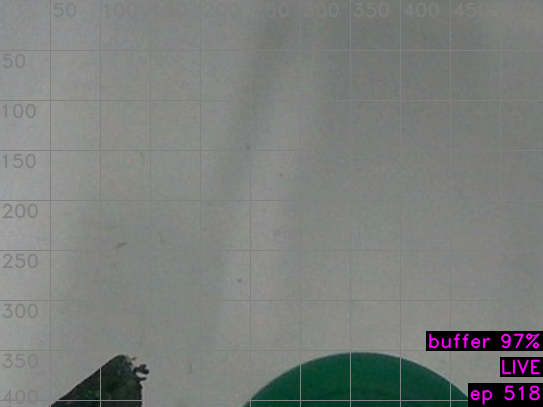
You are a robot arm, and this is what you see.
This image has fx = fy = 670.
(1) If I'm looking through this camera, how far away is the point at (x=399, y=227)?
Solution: 168 mm
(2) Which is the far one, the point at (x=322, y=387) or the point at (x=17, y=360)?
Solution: the point at (x=17, y=360)
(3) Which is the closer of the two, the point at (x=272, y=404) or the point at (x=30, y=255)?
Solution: the point at (x=272, y=404)
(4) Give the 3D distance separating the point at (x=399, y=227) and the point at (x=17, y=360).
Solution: 99 mm
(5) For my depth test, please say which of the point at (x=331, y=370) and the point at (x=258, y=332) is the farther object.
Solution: the point at (x=258, y=332)
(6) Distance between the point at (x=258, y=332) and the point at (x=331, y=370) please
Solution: 81 mm
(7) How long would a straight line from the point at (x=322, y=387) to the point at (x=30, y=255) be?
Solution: 116 mm
